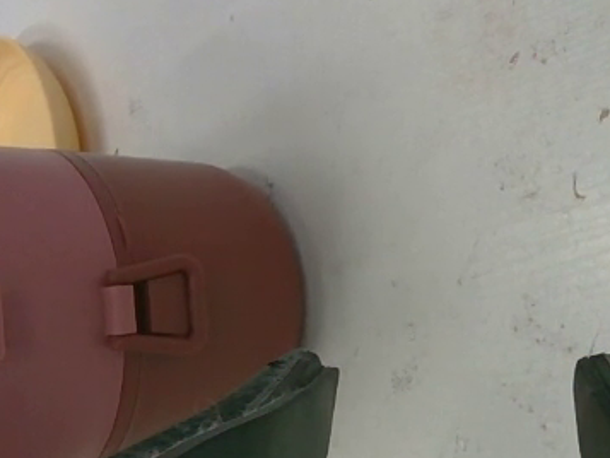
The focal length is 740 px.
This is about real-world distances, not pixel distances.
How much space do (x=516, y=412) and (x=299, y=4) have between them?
0.22m

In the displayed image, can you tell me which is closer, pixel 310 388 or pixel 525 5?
pixel 310 388

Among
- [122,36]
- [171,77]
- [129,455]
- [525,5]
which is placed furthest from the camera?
[122,36]

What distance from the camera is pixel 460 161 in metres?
0.30

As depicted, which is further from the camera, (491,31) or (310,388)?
(491,31)

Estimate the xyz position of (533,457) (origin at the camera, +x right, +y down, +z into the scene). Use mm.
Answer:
(88, 89, 273)

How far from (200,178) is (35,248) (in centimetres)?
9.8

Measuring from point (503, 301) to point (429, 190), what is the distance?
0.06 m

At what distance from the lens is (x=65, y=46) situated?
1.851 feet

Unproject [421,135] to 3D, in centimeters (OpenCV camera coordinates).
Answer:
(5.0, -4.0, 31.7)

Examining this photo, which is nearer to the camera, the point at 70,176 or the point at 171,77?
the point at 70,176

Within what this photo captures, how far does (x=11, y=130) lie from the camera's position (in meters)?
0.62

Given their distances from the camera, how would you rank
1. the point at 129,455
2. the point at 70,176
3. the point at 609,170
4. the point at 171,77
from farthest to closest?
the point at 171,77 > the point at 70,176 > the point at 609,170 > the point at 129,455

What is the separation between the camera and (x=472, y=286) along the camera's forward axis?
0.30m

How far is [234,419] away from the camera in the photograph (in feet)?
0.34

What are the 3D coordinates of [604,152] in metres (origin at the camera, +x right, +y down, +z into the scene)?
(0.106, -0.028, 0.251)

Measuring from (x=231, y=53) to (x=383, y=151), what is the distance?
126 mm

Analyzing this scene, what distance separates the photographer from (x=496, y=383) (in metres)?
0.29

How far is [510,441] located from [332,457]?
0.11 m

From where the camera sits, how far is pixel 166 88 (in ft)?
1.54

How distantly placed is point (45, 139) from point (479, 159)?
1.260 ft

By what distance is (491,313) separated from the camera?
28.9cm

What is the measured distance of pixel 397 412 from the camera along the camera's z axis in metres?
0.33
